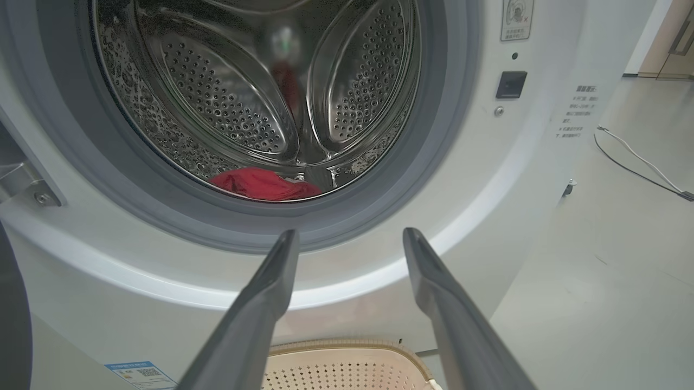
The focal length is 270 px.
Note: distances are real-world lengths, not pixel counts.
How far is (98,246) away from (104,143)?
96mm

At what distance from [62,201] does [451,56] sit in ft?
0.996

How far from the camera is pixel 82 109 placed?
0.565 feet

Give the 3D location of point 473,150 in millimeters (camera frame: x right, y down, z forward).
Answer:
(102, -46, 217)

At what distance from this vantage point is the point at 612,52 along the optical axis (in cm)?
17.4

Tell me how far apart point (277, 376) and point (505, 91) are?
1.147ft

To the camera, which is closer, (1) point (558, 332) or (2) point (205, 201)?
(2) point (205, 201)

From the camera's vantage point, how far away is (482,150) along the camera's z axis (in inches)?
8.58

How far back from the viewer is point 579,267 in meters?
0.651

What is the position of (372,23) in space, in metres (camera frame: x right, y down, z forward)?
(0.037, -0.286, 0.407)

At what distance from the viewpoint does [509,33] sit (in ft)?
0.564

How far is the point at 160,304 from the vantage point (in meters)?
0.253

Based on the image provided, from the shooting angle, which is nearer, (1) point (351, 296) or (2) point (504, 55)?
(2) point (504, 55)

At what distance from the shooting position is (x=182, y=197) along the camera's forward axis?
236mm

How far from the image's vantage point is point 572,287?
1.948 ft

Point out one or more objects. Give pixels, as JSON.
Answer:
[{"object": "shiny steel drum", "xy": [244, 103]}]

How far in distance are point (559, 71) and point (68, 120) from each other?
336 millimetres
